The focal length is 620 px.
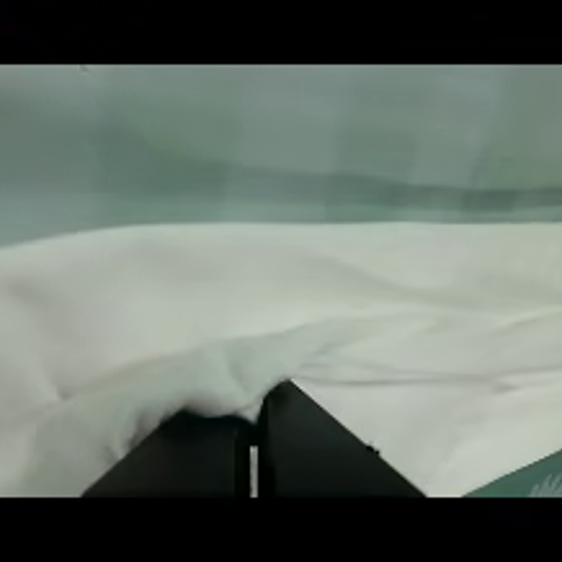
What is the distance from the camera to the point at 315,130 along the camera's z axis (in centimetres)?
19.4

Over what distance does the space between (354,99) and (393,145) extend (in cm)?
2.7

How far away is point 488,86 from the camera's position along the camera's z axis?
234 mm

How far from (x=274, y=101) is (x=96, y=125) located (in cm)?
5.3

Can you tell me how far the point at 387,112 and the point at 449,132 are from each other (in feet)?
0.12

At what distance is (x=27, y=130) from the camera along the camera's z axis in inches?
5.60

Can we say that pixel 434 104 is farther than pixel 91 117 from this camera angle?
Yes

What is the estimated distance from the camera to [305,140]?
0.19m

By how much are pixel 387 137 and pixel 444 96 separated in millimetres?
28

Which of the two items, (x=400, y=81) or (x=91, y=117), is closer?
(x=91, y=117)

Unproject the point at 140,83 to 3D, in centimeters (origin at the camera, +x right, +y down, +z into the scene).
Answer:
(-3.5, -4.9, 15.4)

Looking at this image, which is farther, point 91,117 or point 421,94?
point 421,94

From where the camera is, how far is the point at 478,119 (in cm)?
23.9

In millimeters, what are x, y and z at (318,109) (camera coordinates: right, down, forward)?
(11, -52, 191)

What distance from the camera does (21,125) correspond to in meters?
0.14

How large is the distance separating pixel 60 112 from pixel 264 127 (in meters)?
0.06

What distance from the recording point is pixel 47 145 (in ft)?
0.48

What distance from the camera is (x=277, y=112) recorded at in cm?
18.2

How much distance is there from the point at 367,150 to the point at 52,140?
0.11 m

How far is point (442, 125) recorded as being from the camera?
8.97 inches

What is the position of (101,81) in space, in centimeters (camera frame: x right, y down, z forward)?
(-4.3, -4.8, 14.8)
